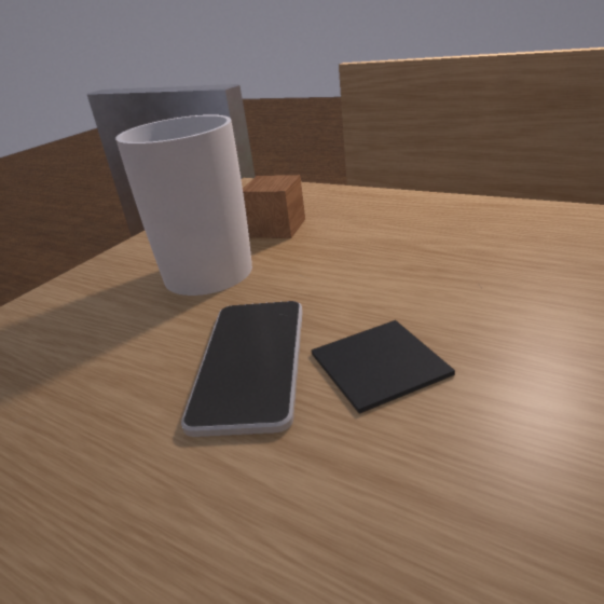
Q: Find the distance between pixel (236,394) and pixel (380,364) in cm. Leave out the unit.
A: 10.0
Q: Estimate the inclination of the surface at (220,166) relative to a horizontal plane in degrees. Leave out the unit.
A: 89
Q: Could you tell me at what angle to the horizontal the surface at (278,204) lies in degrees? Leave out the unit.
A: 90
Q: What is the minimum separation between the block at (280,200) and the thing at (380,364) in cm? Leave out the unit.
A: 20.6
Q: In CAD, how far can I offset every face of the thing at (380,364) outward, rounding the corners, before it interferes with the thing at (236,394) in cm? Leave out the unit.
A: 0.9
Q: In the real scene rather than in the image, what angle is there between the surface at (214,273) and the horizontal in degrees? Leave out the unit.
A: 86
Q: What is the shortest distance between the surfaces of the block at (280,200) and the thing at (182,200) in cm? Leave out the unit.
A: 3.8
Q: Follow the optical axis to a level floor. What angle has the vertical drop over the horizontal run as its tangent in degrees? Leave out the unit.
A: 31
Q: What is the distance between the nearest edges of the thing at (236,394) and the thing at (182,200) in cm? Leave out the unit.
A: 4.3
